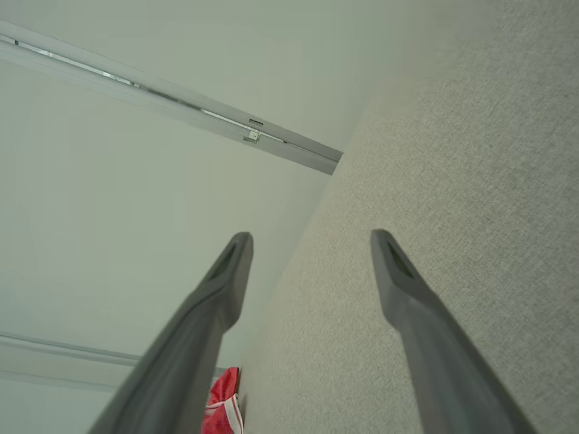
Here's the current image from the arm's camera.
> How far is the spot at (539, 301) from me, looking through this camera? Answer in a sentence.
The distance between the camera and the spot at (539, 301) comes out to 142 millimeters.
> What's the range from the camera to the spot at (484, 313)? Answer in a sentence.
The range from the camera to the spot at (484, 313) is 166 millimeters.
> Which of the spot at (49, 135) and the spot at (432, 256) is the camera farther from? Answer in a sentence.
Of the spot at (49, 135) and the spot at (432, 256), the one farther from the camera is the spot at (49, 135).
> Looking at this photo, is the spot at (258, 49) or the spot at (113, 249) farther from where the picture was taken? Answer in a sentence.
Of the spot at (258, 49) and the spot at (113, 249), the one with the larger depth is the spot at (113, 249).
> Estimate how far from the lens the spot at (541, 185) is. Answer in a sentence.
Relative to the camera, the spot at (541, 185) sits at a depth of 155 millimeters.
